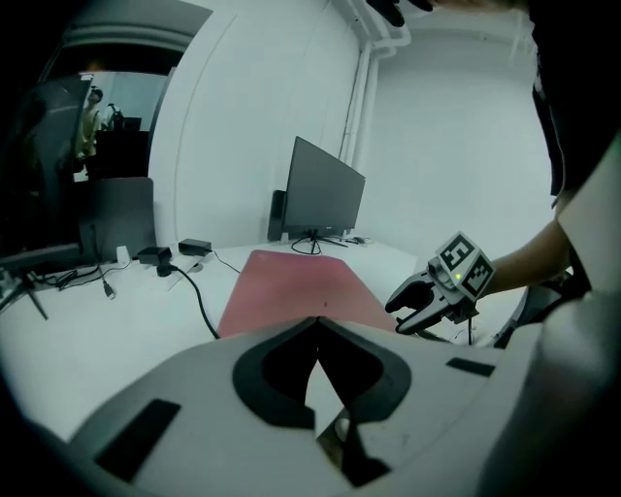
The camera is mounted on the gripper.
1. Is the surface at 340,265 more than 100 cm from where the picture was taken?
nope
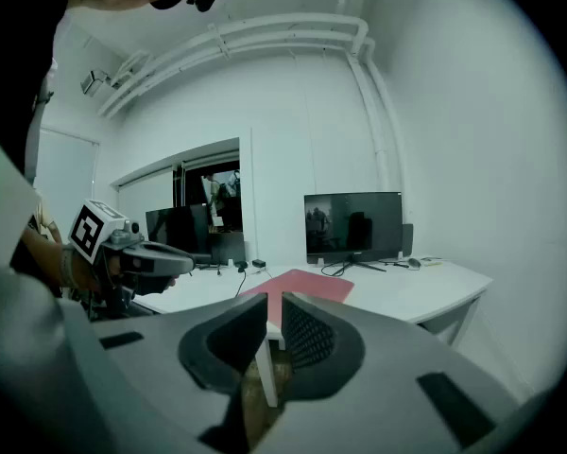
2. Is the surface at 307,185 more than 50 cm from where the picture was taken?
yep
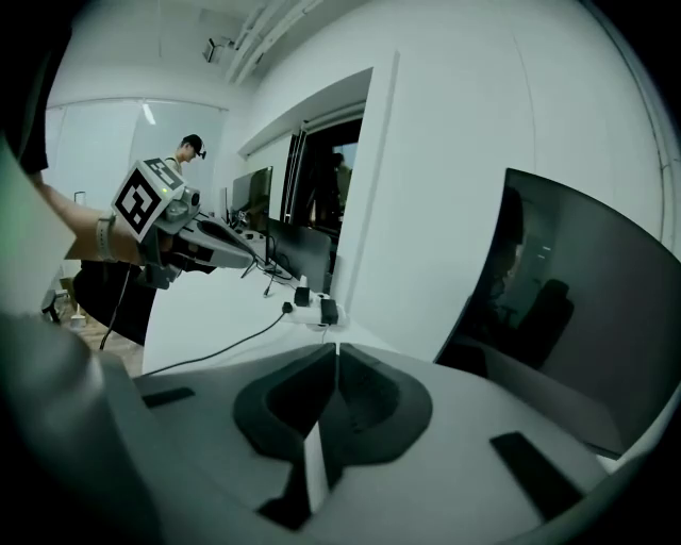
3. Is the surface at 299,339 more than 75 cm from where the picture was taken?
nope
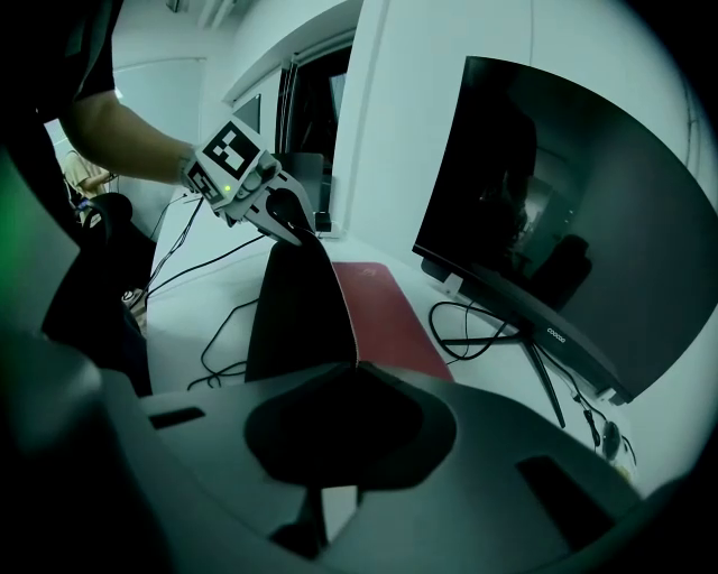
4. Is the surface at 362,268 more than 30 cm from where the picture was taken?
yep
